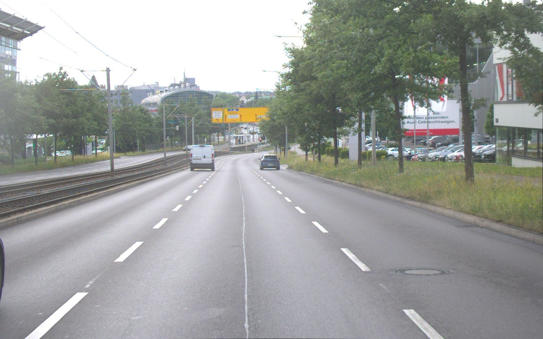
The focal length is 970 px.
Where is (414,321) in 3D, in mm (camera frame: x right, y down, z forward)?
(1312, 1396, 8761)

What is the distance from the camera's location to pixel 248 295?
10289 millimetres

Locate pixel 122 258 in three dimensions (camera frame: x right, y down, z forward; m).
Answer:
(-2.11, 1.32, 13.83)

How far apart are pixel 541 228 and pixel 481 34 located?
10.1m

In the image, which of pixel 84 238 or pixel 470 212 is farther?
pixel 470 212

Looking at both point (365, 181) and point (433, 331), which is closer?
point (433, 331)

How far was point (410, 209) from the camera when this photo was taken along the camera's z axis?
25.5 m

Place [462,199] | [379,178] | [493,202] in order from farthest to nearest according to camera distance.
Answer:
[379,178], [462,199], [493,202]

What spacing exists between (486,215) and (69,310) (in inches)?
512

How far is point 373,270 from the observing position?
12562 mm

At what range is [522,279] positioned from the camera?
1151cm

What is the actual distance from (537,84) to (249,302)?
8.76 meters

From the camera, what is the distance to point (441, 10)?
26.3 meters

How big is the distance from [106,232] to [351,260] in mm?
6378

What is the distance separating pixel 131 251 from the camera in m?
15.0

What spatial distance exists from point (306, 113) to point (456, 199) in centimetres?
5085

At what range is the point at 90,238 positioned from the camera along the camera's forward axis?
17.0 metres

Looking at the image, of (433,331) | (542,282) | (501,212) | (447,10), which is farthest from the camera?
(447,10)

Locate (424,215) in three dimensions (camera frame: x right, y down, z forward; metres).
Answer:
(3.69, 1.17, 23.06)

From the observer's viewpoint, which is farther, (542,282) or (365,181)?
(365,181)

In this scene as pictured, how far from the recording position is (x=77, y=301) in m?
9.87

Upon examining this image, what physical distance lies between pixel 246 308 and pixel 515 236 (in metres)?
9.27

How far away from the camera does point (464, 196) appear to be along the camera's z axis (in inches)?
960
